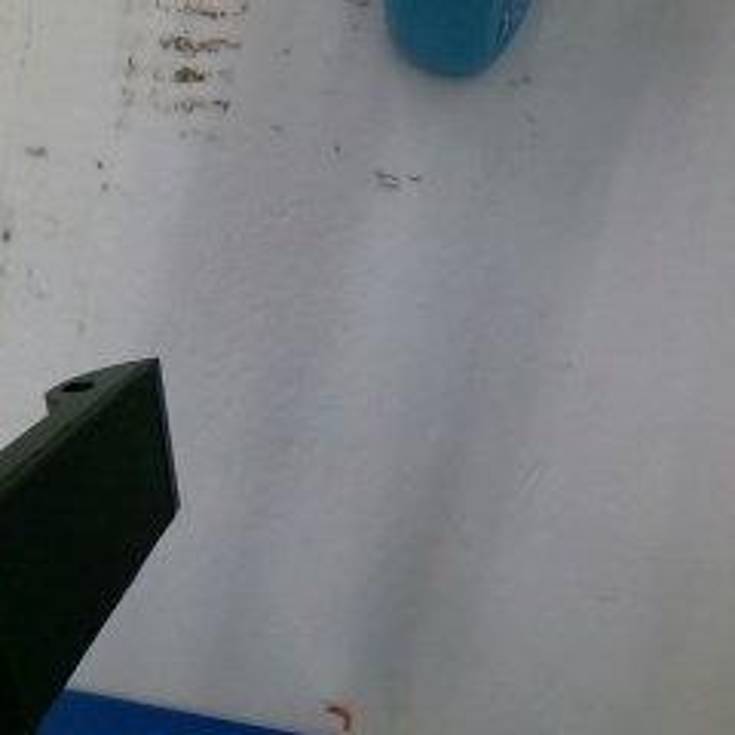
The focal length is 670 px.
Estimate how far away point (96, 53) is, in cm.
23.7
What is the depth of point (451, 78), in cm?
23.5
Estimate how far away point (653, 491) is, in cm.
23.2
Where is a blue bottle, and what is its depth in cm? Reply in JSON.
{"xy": [448, 35], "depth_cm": 20.9}
